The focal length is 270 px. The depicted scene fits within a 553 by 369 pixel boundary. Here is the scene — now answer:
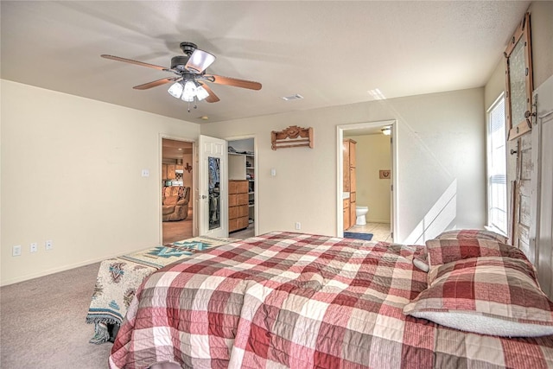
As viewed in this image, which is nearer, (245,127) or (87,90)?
(87,90)

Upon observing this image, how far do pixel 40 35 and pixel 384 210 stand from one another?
705 centimetres

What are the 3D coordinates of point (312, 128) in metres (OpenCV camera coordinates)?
(0.61, -0.95, 4.66)

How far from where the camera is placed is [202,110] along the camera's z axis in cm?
475

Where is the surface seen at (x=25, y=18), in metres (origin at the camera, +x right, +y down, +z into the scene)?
(-1.85, -1.23, 2.03)

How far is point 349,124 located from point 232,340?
3821 millimetres

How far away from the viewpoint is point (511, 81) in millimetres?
2318

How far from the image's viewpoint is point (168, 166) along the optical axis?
10828 millimetres

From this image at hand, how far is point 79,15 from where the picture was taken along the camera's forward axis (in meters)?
2.00

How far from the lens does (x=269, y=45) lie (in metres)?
2.44

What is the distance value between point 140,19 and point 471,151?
13.3 feet

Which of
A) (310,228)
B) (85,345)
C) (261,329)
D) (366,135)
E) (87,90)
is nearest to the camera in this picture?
(261,329)

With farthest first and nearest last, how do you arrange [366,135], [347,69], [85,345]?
[366,135], [347,69], [85,345]

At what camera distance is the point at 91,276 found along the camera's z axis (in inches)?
137

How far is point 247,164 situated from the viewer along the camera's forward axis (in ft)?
24.1

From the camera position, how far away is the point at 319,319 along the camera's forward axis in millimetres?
1118

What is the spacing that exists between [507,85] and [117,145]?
4.99 m

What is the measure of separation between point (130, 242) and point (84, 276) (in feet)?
3.56

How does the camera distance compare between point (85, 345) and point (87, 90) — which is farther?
point (87, 90)

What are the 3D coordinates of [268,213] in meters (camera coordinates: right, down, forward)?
(-0.15, 0.55, 5.14)

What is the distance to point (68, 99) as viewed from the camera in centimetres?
382

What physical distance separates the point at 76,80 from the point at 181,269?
3040mm

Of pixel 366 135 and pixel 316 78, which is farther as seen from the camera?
pixel 366 135
